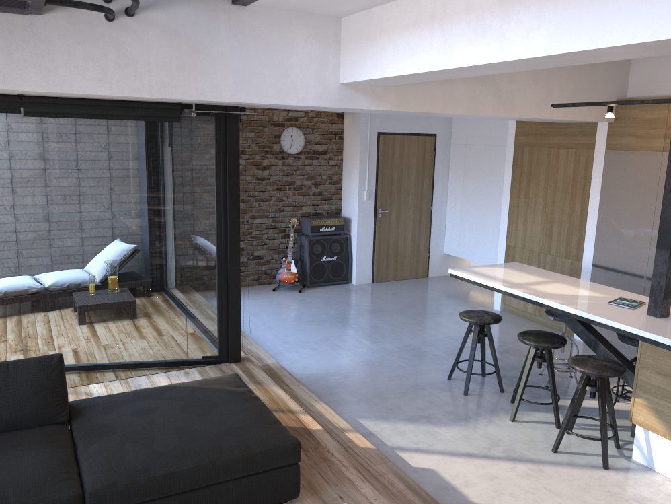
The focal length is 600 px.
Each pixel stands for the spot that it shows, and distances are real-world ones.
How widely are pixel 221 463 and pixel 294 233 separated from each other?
5718mm

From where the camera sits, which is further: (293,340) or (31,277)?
(293,340)

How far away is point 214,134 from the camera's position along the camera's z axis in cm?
456

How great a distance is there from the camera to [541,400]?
15.8 ft

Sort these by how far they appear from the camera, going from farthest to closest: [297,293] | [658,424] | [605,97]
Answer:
[297,293]
[605,97]
[658,424]

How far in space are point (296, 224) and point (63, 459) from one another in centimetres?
572

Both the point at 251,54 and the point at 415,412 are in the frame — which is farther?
the point at 415,412

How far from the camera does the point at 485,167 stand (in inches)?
322

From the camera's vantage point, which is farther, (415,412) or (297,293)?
(297,293)

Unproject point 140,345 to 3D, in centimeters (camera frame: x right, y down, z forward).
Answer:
(-155, 75, 476)

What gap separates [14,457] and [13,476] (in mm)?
170

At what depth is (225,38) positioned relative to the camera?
3.90 metres

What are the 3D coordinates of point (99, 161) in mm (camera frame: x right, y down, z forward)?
(-1746, -667, 4438)

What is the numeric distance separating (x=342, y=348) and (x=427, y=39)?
330cm

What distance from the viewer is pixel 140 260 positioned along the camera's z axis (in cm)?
463

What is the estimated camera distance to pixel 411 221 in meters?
8.69

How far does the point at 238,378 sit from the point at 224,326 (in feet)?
3.82

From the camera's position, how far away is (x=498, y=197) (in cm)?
799

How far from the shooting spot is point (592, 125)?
19.7 ft

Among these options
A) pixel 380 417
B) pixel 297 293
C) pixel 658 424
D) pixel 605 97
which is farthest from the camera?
pixel 297 293

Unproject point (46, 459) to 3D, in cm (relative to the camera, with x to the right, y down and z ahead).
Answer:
(-131, 94, 270)

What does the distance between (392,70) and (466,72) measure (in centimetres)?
52

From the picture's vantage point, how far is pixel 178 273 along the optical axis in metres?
4.70
